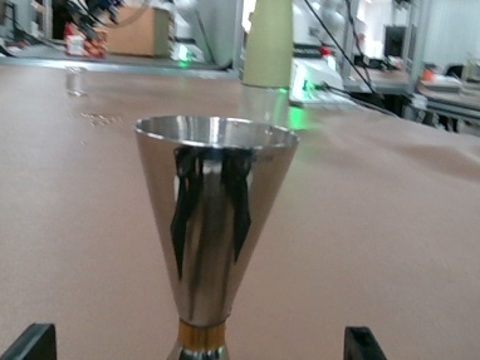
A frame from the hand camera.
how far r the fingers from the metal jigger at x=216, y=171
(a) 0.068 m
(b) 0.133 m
a
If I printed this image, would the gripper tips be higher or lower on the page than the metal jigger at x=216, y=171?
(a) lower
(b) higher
a
